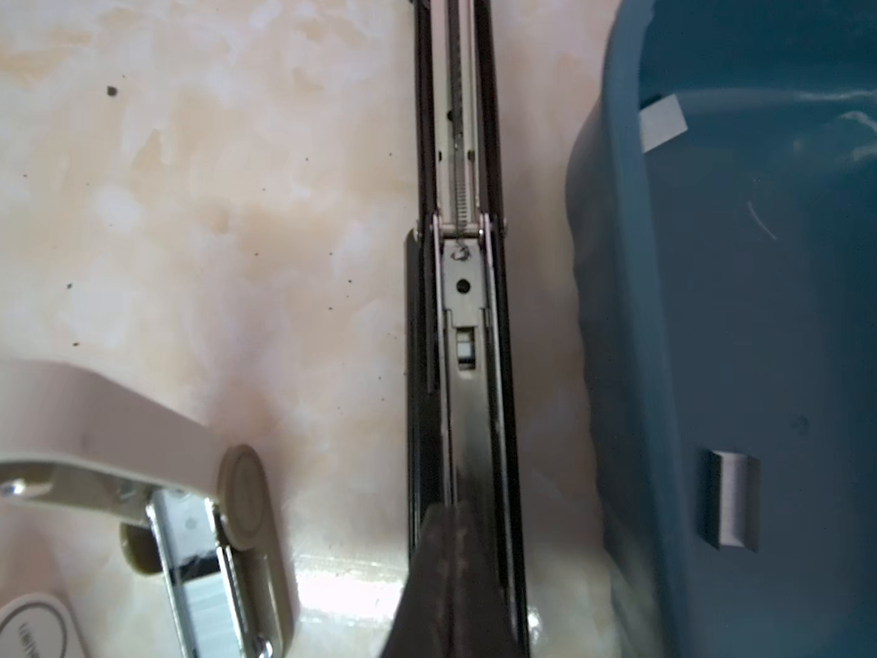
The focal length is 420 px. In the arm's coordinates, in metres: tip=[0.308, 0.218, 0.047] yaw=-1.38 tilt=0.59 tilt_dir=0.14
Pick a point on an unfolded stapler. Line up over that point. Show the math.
Unfolded stapler: at (465, 301)
Going straight down, the gripper lands at: (439, 473)
Offset right in the image ≈ 0.006 m
Offset up in the image ≈ 0.049 m
Image right, in the arm's axes = (cos(yaw), sin(yaw)) = (cos(-1.38), sin(-1.38)) = (0.190, -0.982)
Image up, in the arm's axes = (-sin(yaw), cos(yaw)) = (0.982, 0.190)
Move = offset right × image right + offset up × image up = 0.006 × (0.190, -0.982) + 0.049 × (0.982, 0.190) = (0.049, 0.003) m
New position = tip + move = (0.308, 0.218) + (0.049, 0.003) = (0.357, 0.221) m
Length of the move = √(0.049² + 0.003²) = 0.049 m
Lined up to begin with (within 0.02 m)? 0.049 ≥ 0.02, so no
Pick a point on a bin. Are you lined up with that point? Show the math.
Bin: at (619, 237)
Going straight down, the gripper lands at: (439, 473)
Offset right in the image ≈ 0.031 m
Offset up in the image ≈ 0.056 m
Image right, in the arm's axes = (cos(yaw), sin(yaw)) = (cos(-1.38), sin(-1.38)) = (0.190, -0.982)
Image up, in the arm's axes = (-sin(yaw), cos(yaw)) = (0.982, 0.190)
Move = offset right × image right + offset up × image up = 0.031 × (0.190, -0.982) + 0.056 × (0.982, 0.190) = (0.061, -0.020) m
New position = tip + move = (0.308, 0.218) + (0.061, -0.020) = (0.369, 0.198) m
Length of the move = √(0.061² + (-0.020)²) = 0.064 m
Lined up (within 0.02 m)? 0.064 ≥ 0.02, so no
